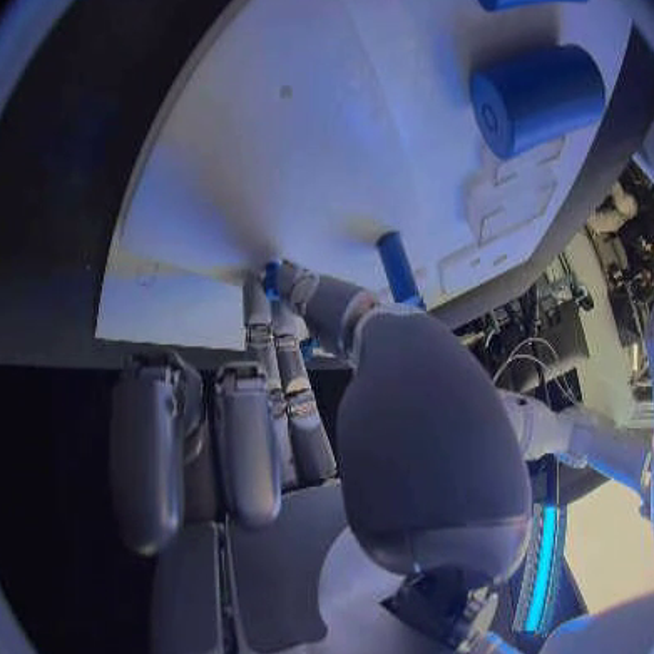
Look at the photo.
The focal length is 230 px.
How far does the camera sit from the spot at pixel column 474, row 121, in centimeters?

8.3

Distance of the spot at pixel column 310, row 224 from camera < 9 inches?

Yes.

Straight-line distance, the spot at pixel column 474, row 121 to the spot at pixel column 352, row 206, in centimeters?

7.7

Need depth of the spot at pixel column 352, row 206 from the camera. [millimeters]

122

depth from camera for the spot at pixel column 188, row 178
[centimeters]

7.5

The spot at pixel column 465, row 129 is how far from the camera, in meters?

0.087

